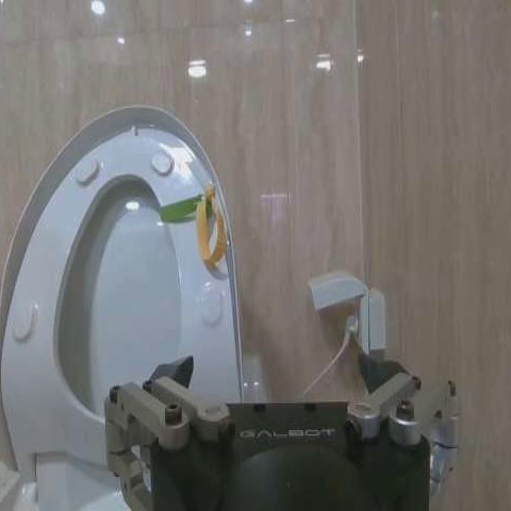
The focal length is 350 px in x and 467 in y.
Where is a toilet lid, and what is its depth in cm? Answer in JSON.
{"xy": [110, 295], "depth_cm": 58.8}
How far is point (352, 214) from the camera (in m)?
0.849
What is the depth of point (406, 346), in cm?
61.7
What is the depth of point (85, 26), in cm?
84.6
